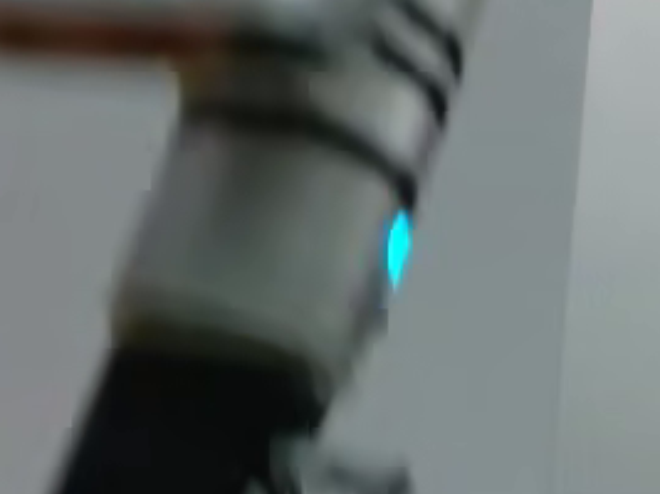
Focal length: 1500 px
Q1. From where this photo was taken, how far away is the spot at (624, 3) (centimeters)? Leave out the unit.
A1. 250.0

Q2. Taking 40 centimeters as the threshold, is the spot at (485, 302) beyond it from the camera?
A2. yes

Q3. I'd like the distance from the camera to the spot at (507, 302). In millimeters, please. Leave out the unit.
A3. 820

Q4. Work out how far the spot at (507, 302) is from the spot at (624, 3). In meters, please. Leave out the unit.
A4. 1.766

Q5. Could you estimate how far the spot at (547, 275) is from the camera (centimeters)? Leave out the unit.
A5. 82.1

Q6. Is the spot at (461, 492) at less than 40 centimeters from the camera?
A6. no

